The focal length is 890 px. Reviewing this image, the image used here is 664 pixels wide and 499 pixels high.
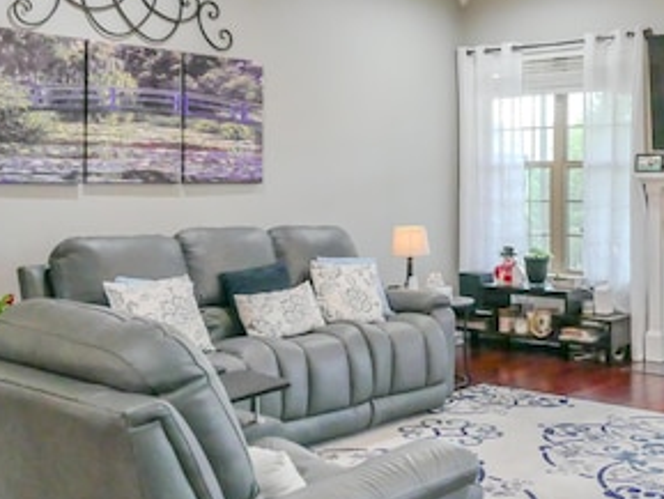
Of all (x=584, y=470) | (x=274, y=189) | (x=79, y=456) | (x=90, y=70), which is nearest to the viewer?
(x=79, y=456)

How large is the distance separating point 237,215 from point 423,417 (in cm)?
186

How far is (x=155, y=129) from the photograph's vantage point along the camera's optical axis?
5491mm

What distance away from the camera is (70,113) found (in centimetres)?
514

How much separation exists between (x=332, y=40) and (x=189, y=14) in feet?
3.86

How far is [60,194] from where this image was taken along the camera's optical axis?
5168mm

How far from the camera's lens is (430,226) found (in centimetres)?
721

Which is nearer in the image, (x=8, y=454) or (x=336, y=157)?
(x=8, y=454)

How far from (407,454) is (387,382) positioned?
8.83ft

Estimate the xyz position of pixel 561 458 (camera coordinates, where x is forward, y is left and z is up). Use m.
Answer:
(4.18, -1.09, -0.99)

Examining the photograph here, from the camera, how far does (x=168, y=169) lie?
5551 millimetres

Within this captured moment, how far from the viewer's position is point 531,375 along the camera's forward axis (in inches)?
234

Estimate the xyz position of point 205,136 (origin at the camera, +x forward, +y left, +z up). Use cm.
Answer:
(572, 76, 71)

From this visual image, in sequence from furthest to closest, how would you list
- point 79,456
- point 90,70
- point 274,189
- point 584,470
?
point 274,189, point 90,70, point 584,470, point 79,456

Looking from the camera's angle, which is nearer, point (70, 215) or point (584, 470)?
point (584, 470)

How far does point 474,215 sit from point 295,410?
321 cm

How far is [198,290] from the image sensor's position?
504 cm

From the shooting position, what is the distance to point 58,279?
4610 millimetres

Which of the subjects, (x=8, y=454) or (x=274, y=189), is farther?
(x=274, y=189)

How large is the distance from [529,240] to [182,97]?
296 centimetres

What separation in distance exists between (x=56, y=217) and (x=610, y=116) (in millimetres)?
3784

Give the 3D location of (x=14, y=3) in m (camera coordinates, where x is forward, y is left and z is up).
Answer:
(4.94, 1.64, 1.30)

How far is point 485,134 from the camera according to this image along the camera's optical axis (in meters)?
7.10
